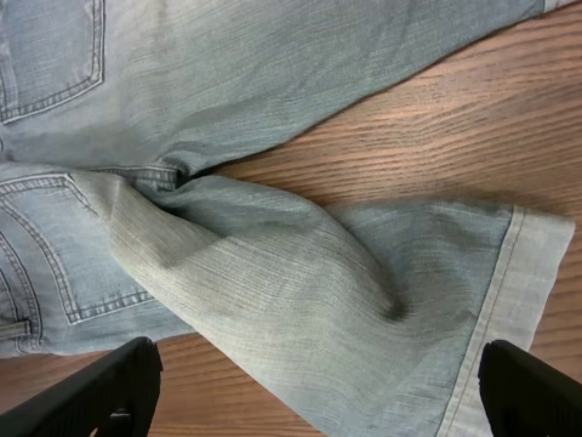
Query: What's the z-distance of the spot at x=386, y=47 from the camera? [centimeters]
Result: Approximately 24.4 cm.
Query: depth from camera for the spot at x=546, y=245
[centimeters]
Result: Approximately 22.3 cm.
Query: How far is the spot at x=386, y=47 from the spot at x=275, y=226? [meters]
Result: Approximately 0.138 m.
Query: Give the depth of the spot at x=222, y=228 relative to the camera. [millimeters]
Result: Approximately 296 mm.
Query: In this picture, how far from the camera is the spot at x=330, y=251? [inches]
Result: Approximately 10.2 in.
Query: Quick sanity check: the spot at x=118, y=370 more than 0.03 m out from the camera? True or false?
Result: True.
